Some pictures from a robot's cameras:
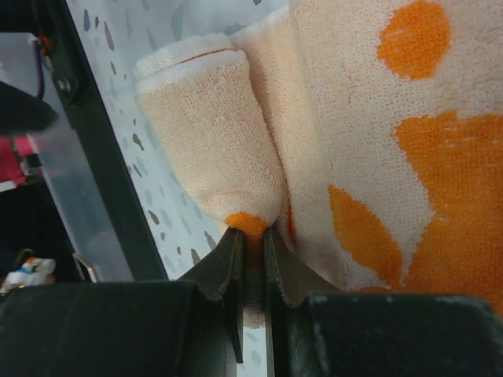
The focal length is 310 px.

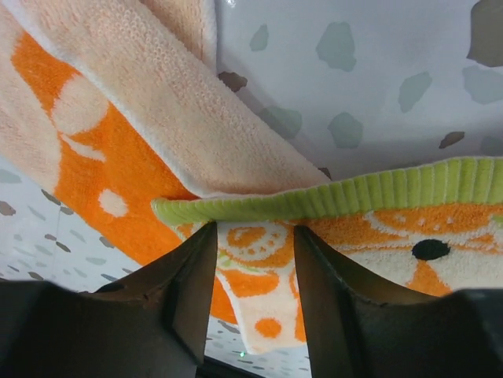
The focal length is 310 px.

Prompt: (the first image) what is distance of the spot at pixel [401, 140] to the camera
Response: approx. 9.1 centimetres

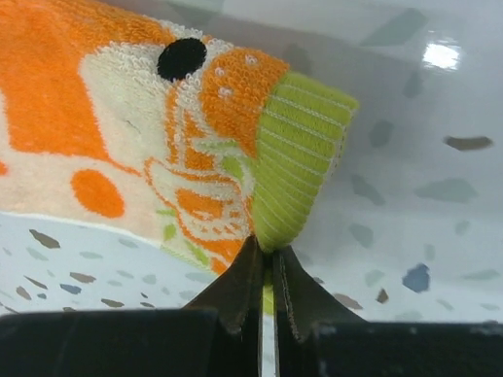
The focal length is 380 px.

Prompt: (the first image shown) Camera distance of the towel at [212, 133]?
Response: approx. 11.7 centimetres

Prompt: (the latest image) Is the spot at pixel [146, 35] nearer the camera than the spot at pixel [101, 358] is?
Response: no

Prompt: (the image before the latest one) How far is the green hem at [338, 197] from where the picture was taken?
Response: approx. 12.0 centimetres

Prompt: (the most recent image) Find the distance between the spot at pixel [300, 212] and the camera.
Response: approx. 12.0 centimetres

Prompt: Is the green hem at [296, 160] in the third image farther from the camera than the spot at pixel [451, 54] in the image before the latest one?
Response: yes

